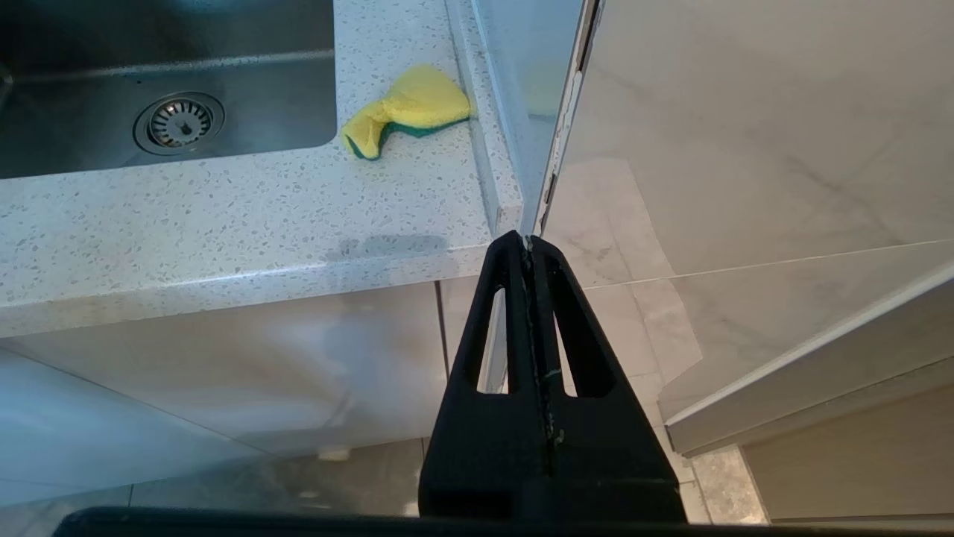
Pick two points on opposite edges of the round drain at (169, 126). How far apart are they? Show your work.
True size: about 11.9 cm
Opposite edges: (134, 137), (223, 110)
Apparent size = sqrt((223 - 134)^2 + (137 - 110)^2) = 93 px
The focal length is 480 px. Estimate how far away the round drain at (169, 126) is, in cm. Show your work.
Depth = focal length * true size / apparent size = 480 * 11.9 / 93 = 61.4 cm
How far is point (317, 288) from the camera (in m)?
0.322
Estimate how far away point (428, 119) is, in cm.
35.5
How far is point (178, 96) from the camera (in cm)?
67.2
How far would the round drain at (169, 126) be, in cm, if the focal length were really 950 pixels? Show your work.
Depth = focal length * true size / apparent size = 950 * 11.9 / 93 = 121.6 cm
